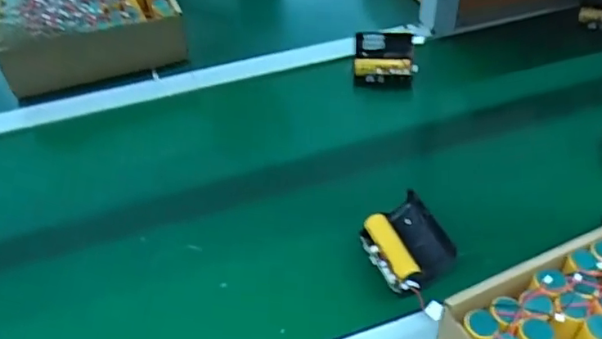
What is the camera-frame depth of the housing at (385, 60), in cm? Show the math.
Edge pixels: (353, 67), (418, 67)
Real size across the view: about 8.7 cm
Size in pixels = 418 - 353 = 65 px
Focal length: about 530 px
Depth = focal length * real size / size in pixels = 530 * 8.7 / 65 = 70.9 cm
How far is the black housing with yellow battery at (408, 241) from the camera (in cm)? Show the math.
Edge pixels: (374, 213), (427, 285)
Real size across the view: about 8.0 cm
Size in pixels = sqrt((427 - 374)^2 + (285 - 213)^2) = 89 px
Depth = focal length * real size / size in pixels = 530 * 8.0 / 89 = 47.6 cm
